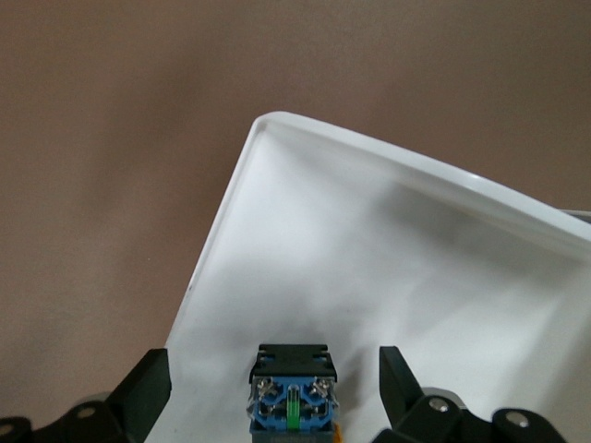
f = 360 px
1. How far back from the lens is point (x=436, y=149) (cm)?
Roughly 37.0 cm.
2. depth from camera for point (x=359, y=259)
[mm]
Estimated at 160 mm.
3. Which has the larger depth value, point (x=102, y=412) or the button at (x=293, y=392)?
The button at (x=293, y=392) is further away.
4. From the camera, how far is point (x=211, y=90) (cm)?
Looks like 35.2 cm.
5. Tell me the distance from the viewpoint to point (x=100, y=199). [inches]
14.2 in.
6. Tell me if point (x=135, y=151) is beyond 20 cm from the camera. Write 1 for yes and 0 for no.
1
